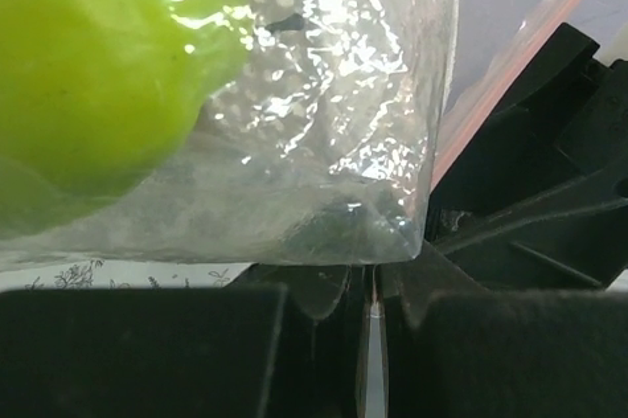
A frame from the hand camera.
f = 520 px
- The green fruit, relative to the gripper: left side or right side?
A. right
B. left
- B
